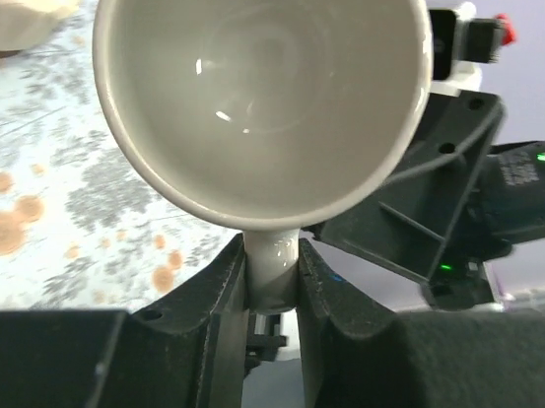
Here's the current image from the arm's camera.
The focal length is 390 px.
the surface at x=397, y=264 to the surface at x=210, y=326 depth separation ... 0.109 m
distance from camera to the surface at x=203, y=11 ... 0.104 m
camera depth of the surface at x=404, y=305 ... 0.824 m
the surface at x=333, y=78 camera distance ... 0.115 m
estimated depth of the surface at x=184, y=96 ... 0.111 m
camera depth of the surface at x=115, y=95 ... 0.090 m
